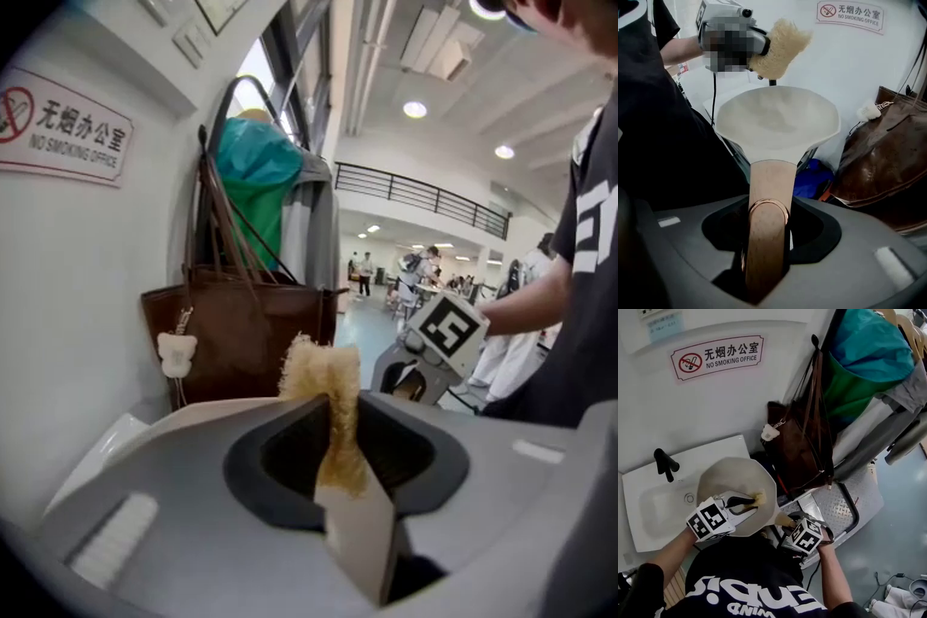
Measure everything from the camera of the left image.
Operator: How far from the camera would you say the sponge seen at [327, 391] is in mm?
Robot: 111 mm
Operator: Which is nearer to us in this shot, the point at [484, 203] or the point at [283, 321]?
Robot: The point at [283, 321]
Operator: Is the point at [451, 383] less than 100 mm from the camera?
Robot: No
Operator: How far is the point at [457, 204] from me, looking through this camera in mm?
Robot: 3462 mm
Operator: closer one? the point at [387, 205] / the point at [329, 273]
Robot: The point at [329, 273]
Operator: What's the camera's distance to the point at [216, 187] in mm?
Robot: 301 mm
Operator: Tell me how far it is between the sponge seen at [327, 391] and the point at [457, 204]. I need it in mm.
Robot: 5857 mm
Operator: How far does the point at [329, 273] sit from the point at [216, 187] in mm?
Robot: 381 mm
